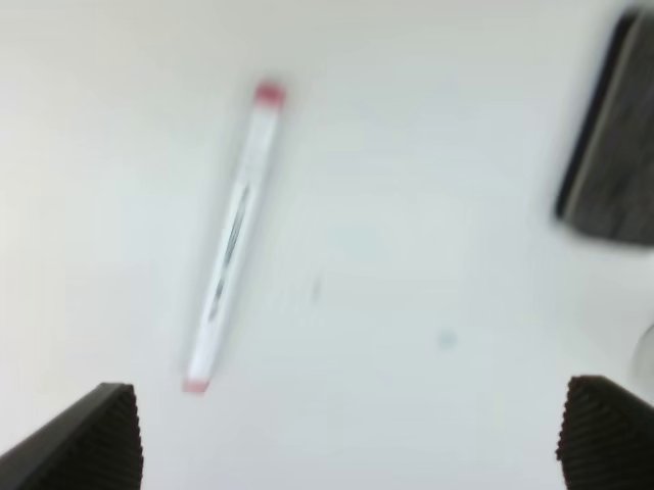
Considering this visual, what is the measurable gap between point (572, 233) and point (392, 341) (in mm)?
101

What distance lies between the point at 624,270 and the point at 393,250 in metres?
0.116

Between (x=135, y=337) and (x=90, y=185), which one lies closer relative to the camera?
(x=90, y=185)

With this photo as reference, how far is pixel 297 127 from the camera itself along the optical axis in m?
0.264

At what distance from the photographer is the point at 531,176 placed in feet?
0.929

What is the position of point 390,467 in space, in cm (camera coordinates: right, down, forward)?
(3.2, 12.0, 34.4)

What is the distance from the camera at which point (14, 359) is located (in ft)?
0.965

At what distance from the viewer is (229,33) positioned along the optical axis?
247mm

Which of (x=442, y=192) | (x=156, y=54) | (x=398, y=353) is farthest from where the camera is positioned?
(x=398, y=353)

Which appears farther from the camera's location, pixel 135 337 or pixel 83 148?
pixel 135 337

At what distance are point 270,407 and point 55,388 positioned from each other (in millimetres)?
104

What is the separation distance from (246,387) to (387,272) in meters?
0.093

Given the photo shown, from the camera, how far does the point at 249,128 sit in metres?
0.261

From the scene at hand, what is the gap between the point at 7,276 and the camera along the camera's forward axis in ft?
0.907

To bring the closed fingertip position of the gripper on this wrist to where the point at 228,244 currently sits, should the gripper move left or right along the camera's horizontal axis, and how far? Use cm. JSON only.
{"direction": "left", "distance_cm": 5.1}

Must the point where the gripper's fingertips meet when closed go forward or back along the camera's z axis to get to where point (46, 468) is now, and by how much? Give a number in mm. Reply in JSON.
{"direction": "back", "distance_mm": 35}

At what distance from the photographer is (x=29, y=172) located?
259mm

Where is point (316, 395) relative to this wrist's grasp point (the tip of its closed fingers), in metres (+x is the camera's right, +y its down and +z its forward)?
(-0.012, 0.045, 0.196)

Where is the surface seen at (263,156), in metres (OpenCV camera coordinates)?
(-0.030, -0.040, 0.267)

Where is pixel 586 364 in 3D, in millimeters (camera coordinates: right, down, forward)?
(133, 61, 328)

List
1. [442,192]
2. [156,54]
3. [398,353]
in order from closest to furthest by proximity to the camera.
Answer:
[156,54] → [442,192] → [398,353]

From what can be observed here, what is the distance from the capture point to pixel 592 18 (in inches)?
10.22

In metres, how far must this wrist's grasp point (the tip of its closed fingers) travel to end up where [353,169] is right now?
0.163

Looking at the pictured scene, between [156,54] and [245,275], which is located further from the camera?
[245,275]

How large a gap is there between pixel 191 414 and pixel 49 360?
2.87 inches

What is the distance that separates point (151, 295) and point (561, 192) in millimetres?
195

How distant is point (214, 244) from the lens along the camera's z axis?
281mm
